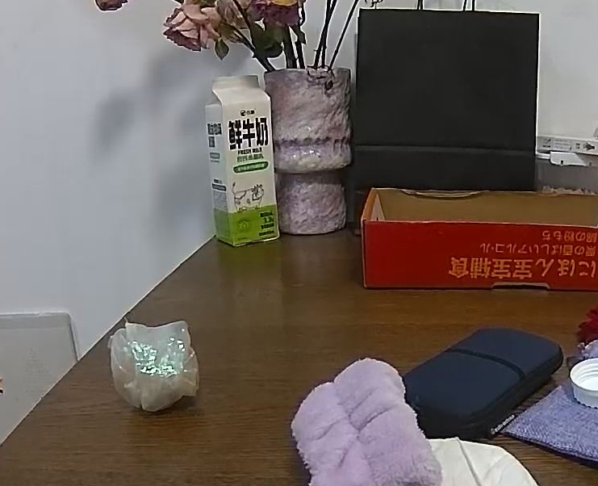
Please estimate how far the surface at column 462, row 52 lies from the surface at column 562, row 216. Measure in cm. Roughly is fine.
=> Looks like 27 centimetres.
What's the camera depth reading for the surface at column 589, row 9 (cm)? Roughly is fine.
=> Estimated at 83 centimetres.
Tell me if the surface at column 514, row 260 is farther away than the surface at column 62, row 207. Yes or no?
=> No.
Give me the direct distance from the surface at column 589, row 9 to the surface at column 514, row 260. Measure in cm. Roughly is fine.
=> Around 53 centimetres, point to point.
For this image, is the surface at column 3, row 178 less than 230 centimetres away from the camera? Yes or no?
=> Yes.
I want to know how far the surface at column 562, row 216 is from the camera. Measure in cm. Roughly is fine.
=> Estimated at 77 centimetres.
